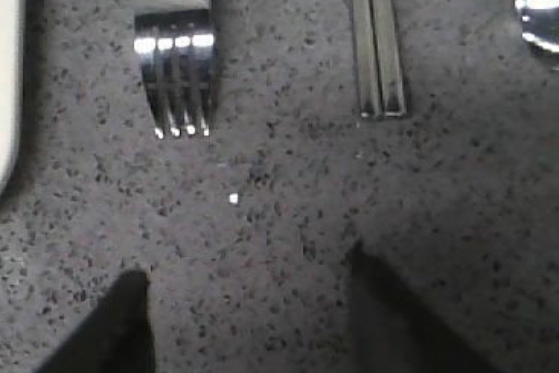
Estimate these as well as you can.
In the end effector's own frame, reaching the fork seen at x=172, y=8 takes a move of 2 centimeters left, 2 centimeters up and 13 centimeters forward.
